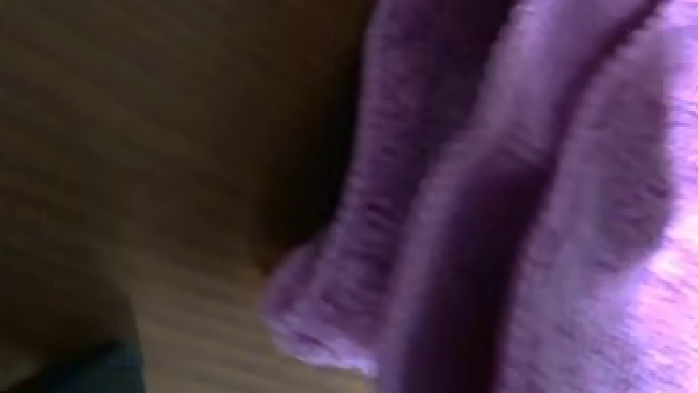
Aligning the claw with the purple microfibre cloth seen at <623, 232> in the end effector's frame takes 30 millimeters to the right and 13 millimeters up.
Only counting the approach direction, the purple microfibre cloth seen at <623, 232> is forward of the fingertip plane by 17 millimeters.
